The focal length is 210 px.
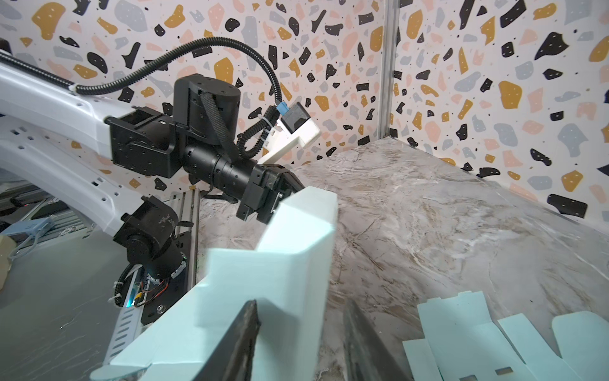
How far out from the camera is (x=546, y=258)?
35.9 centimetres

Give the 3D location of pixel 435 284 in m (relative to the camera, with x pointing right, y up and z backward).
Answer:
(0.224, -0.148, -0.350)

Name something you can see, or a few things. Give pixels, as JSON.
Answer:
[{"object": "box", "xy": [289, 264]}]

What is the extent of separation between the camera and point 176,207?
0.64 meters

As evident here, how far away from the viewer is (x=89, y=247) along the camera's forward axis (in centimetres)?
54.1

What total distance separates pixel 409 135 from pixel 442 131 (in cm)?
12.5

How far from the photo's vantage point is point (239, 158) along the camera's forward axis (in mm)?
280

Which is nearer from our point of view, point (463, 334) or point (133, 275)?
point (463, 334)

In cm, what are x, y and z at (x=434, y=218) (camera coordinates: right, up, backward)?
(29.1, -6.2, -46.2)

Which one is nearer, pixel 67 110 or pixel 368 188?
pixel 67 110

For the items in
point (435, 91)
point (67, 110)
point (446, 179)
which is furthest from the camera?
point (435, 91)

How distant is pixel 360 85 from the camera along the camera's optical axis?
2.495 feet

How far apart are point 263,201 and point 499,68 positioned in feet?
1.97

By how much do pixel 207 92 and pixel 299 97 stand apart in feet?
1.71

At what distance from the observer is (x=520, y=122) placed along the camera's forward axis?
470mm

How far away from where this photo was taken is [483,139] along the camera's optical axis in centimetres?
54.8

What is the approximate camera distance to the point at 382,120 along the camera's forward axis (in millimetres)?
834

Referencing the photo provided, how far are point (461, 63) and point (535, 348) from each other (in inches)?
22.57
